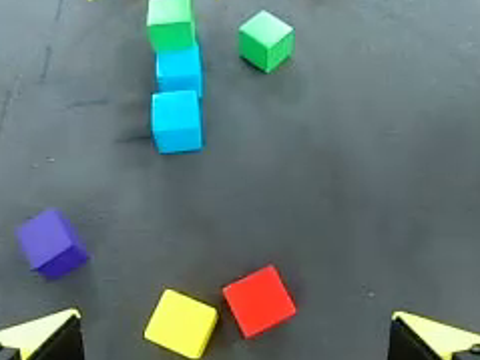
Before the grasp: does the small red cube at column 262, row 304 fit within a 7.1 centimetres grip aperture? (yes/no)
yes
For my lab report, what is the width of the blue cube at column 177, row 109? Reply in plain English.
The span of the blue cube at column 177, row 109 from edge to edge is 3.1 centimetres.
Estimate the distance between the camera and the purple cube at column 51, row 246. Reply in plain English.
The image puts the purple cube at column 51, row 246 at a depth of 23.3 centimetres.
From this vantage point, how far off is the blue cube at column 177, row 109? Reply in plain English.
Along the camera's viewing axis, the blue cube at column 177, row 109 is 27.5 centimetres out.
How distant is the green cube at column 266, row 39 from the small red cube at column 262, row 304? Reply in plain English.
The vector from the small red cube at column 262, row 304 to the green cube at column 266, row 39 has a length of 18.6 centimetres.
